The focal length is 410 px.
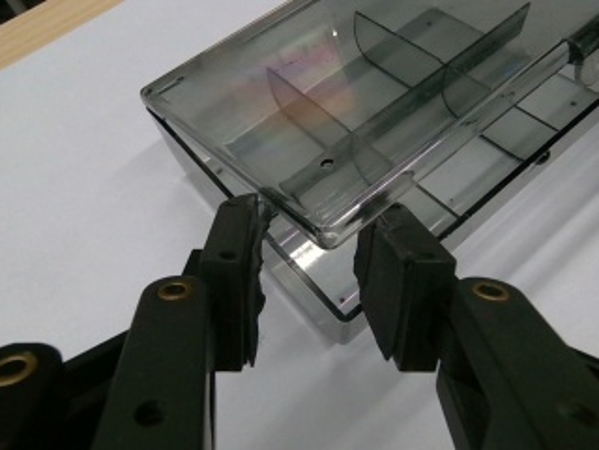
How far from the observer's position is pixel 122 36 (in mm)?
267

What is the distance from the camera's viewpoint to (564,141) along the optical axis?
0.495 feet

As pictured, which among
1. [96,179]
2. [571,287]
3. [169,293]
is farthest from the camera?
[96,179]

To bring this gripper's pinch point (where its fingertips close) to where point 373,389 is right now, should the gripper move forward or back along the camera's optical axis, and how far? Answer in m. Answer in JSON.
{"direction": "forward", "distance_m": 0.035}

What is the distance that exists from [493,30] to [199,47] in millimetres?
169

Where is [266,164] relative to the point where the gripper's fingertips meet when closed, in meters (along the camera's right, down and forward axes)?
(-0.020, -0.037, 0.082)

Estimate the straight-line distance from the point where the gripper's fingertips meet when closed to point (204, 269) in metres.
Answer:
0.042

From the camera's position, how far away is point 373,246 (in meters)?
0.093

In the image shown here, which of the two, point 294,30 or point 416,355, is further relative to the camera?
point 294,30

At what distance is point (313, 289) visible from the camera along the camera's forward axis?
0.342ft

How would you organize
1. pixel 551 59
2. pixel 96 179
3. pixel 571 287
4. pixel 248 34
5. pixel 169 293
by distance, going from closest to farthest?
pixel 169 293
pixel 551 59
pixel 571 287
pixel 248 34
pixel 96 179

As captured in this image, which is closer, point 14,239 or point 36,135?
point 14,239

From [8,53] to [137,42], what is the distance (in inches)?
5.03

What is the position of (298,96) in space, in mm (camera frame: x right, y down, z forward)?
(-1, -67, 213)

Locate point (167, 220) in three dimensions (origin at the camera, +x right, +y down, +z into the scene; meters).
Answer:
(-0.063, -0.002, 0.192)

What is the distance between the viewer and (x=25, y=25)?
0.321m

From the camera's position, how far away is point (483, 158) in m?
0.192

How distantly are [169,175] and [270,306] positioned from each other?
0.089 meters

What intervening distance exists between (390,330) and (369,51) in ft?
0.583

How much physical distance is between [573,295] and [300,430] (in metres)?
0.115

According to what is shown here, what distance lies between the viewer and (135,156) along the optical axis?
0.214m

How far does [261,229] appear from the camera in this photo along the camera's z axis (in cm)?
10.0

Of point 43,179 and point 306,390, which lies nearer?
point 306,390

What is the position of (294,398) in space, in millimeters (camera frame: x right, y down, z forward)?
(-2, 64, 149)

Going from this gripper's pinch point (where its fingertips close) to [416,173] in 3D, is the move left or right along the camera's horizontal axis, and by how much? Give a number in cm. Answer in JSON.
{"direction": "right", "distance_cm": 2.5}

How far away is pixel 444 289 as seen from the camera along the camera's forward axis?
3.09 inches

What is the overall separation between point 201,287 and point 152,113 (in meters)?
0.116
